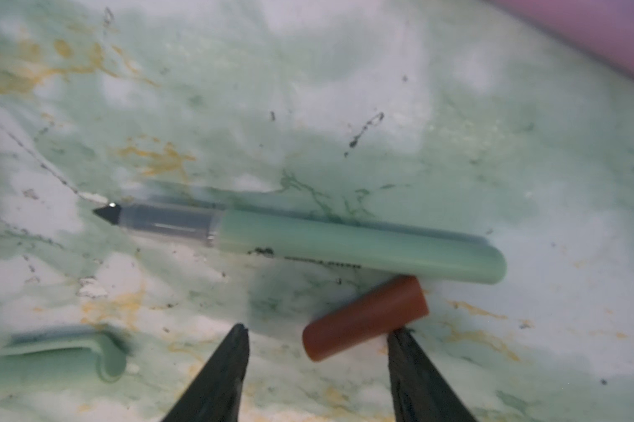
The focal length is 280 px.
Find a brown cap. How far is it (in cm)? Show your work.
Pixel: (393, 305)
Opposite edges: (304, 346), (422, 291)
Apparent size = √((422 - 304)² + (346 - 291)²) = 130 px
Actual size ≈ 4.2 cm
Depth = focal length × actual size / apparent size = 280 × 4.2 / 130 = 9.0 cm
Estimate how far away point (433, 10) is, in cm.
6.8
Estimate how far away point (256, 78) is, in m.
0.077
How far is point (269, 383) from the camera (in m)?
0.108
